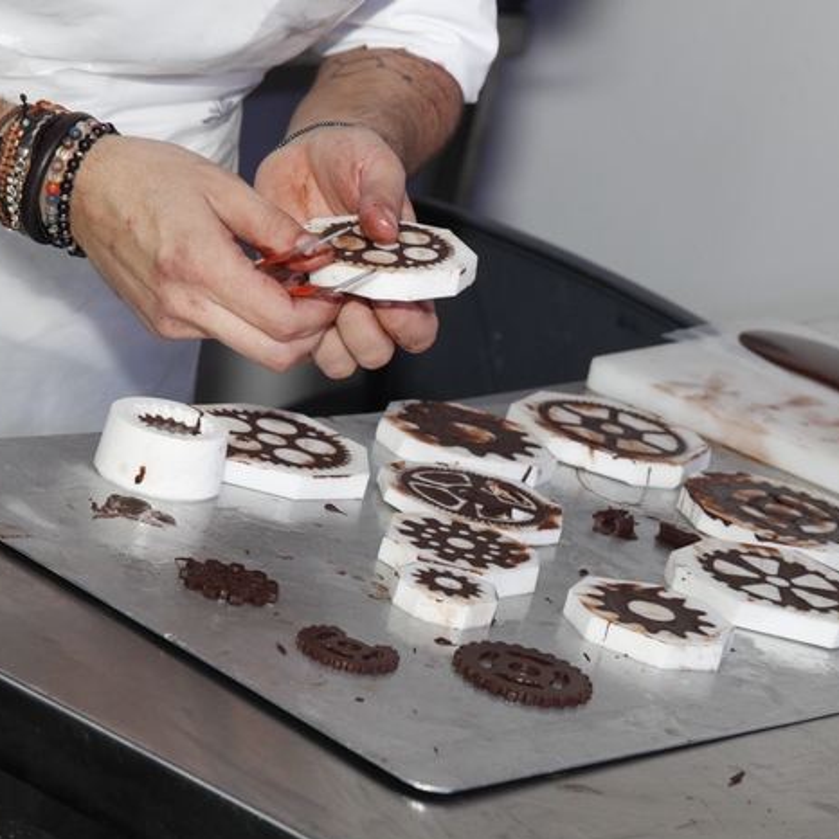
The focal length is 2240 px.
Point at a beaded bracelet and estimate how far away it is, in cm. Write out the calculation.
Pixel: (65, 189)
Opposite edges: (58, 245), (94, 123)
Size in the image = √((94 - 58)² + (245 - 123)²) = 127 px
Real size ≈ 6.4 cm
Depth = focal length · real size / size in the image = 2240 · 6.4 / 127 = 112.9 cm
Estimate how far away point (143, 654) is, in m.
0.97
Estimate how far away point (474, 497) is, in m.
1.16
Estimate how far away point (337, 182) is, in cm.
124.7
